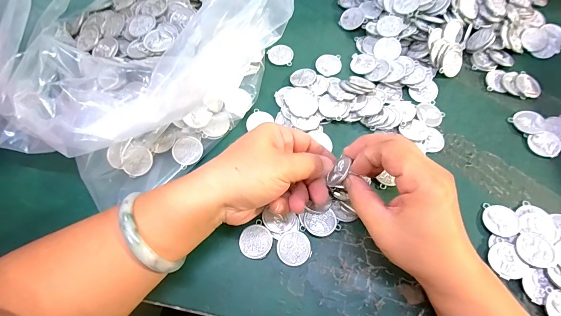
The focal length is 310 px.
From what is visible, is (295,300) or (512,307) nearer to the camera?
(512,307)

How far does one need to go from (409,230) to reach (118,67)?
0.301 m

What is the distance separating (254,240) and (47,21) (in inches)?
12.17

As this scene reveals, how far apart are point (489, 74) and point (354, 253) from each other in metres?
0.259

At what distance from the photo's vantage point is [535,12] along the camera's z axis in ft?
1.265

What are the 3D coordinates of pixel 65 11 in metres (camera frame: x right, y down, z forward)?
(-0.234, -0.159, 0.339)

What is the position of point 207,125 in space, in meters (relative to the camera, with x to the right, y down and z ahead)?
(-0.075, -0.034, 0.319)

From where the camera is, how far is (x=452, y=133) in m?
0.324

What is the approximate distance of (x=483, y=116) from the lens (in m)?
0.333

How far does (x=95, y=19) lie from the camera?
1.132 ft

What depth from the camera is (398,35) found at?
0.356 meters

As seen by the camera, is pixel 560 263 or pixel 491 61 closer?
pixel 560 263

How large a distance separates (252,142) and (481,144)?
242 mm

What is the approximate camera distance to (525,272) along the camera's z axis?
0.854 feet

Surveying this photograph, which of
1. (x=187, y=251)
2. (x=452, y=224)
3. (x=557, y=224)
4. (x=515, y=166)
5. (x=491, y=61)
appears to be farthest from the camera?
(x=491, y=61)

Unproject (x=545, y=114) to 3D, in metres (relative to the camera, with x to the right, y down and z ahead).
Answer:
(0.282, -0.046, 0.330)

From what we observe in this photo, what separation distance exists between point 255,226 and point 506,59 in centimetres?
34.0

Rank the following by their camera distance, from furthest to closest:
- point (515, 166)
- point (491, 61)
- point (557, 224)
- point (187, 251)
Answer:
point (491, 61)
point (515, 166)
point (557, 224)
point (187, 251)

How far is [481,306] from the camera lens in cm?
20.0

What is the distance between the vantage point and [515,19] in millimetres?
363

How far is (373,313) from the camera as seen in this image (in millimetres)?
255

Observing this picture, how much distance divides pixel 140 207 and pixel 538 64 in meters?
0.446
